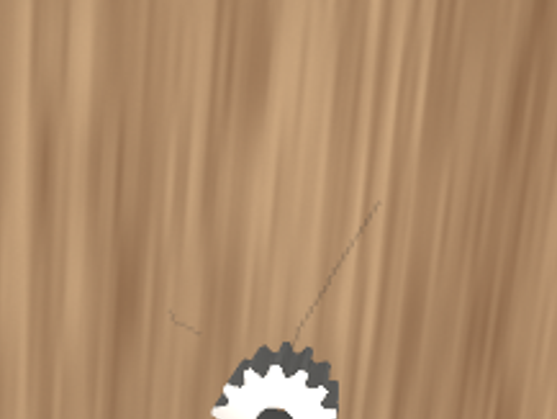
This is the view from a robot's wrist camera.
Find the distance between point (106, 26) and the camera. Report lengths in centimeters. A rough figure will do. 13 centimeters
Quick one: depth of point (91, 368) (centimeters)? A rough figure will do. 14 centimeters
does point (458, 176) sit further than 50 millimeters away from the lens yep
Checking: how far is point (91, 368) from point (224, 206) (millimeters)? 43 millimeters
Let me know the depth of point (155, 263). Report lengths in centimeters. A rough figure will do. 13 centimeters
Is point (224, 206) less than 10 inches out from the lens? yep
